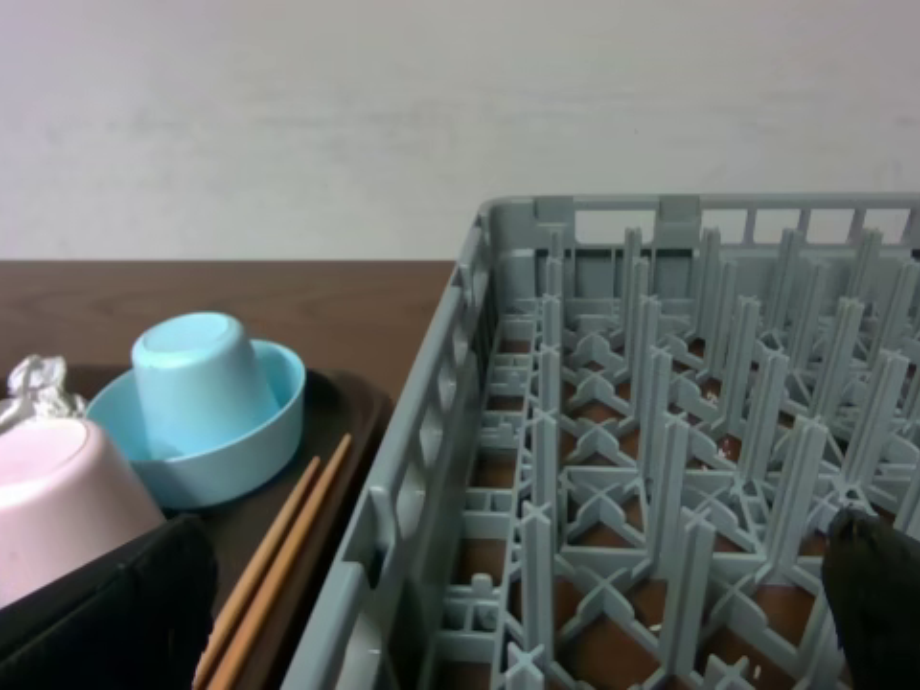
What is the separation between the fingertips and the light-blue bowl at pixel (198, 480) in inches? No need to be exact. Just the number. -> 11
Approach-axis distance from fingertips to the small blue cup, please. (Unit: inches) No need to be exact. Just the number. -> 8
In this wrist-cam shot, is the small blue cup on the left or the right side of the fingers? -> left
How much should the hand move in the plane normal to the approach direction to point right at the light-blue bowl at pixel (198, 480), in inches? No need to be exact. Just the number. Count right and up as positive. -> -6, -5
